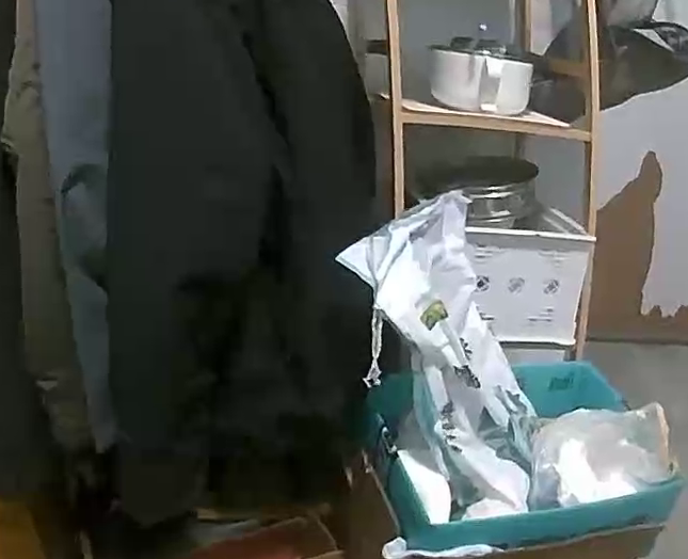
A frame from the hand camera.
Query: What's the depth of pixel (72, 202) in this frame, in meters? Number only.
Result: 0.566
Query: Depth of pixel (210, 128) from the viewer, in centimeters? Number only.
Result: 58.8
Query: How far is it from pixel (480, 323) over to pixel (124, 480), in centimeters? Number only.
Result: 45.7
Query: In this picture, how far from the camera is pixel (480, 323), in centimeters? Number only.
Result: 79.5
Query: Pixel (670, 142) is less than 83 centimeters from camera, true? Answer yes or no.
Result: no
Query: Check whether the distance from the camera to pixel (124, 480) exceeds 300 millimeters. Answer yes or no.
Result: yes
